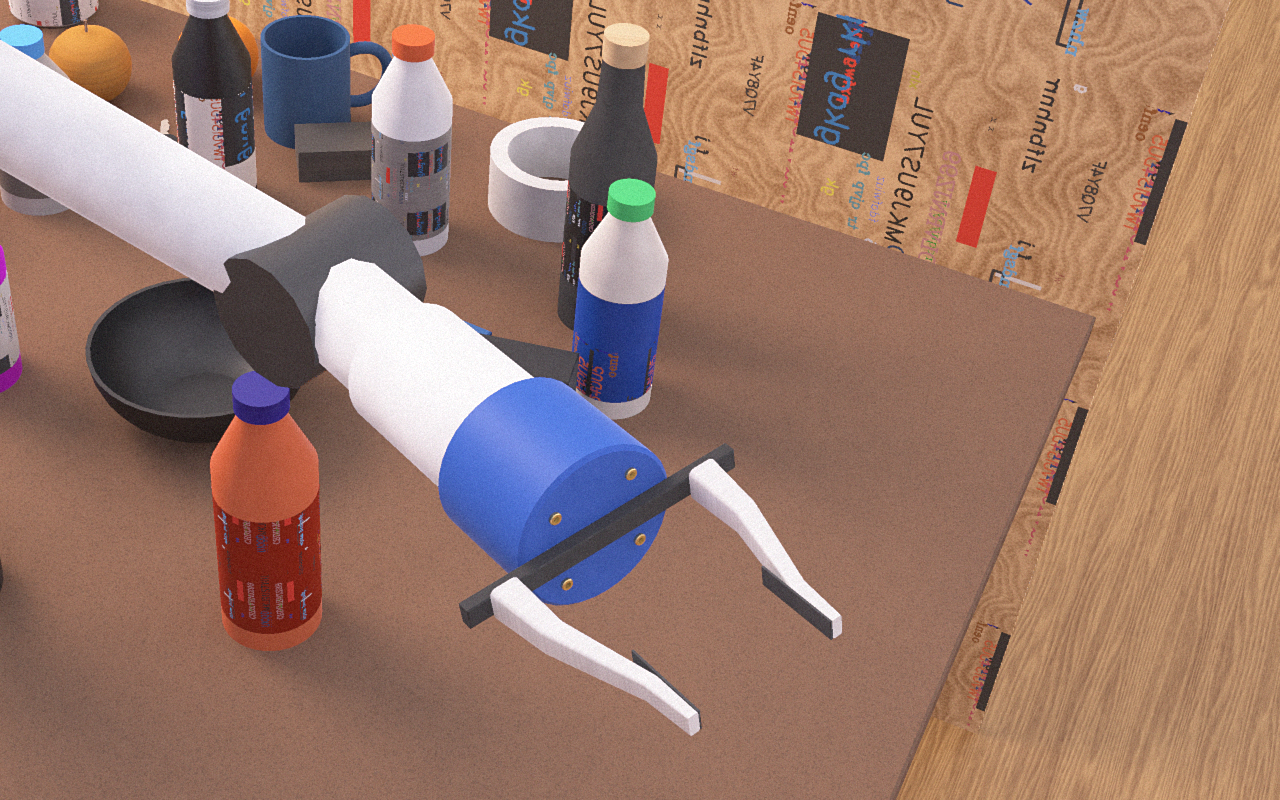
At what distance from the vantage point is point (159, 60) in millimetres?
1533

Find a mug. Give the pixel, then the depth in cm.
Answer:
[310, 78], 141.0 cm

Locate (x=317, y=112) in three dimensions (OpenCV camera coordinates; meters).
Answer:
(-0.255, -0.228, 1.432)

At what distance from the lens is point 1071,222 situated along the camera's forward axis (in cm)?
164.9

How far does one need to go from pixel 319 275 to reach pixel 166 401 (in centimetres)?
48.5

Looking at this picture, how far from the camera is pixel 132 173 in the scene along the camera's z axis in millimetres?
763

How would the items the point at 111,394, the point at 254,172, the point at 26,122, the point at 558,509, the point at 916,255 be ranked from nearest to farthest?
the point at 558,509
the point at 26,122
the point at 111,394
the point at 254,172
the point at 916,255

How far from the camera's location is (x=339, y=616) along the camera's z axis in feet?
3.555

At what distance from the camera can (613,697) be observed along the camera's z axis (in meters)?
1.057

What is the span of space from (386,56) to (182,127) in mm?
199

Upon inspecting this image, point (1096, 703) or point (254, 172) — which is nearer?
point (254, 172)

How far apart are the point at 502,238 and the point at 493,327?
11.0 centimetres

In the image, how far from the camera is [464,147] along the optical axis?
58.20 inches

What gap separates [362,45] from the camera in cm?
144.3

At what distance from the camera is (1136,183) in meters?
1.600

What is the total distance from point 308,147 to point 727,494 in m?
0.834

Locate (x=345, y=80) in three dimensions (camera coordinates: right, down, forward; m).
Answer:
(-0.234, -0.254, 1.436)

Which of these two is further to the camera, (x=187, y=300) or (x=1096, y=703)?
(x=1096, y=703)
